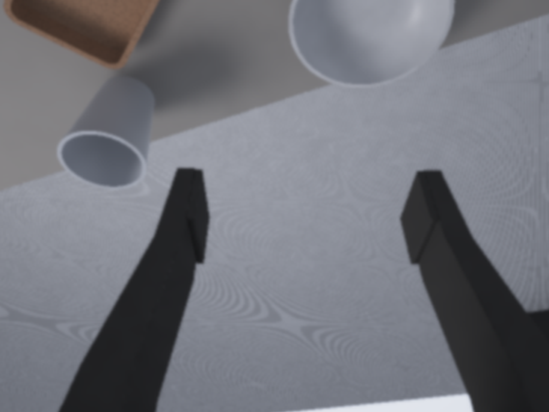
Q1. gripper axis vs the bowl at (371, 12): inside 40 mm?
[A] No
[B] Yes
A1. A

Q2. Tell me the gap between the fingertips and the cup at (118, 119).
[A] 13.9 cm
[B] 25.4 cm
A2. B

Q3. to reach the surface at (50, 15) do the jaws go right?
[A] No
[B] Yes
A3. A

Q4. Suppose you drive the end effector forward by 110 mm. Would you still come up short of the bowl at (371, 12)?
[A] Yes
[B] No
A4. A

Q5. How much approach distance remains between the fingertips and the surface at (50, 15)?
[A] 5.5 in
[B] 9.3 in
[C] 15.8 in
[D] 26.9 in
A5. B

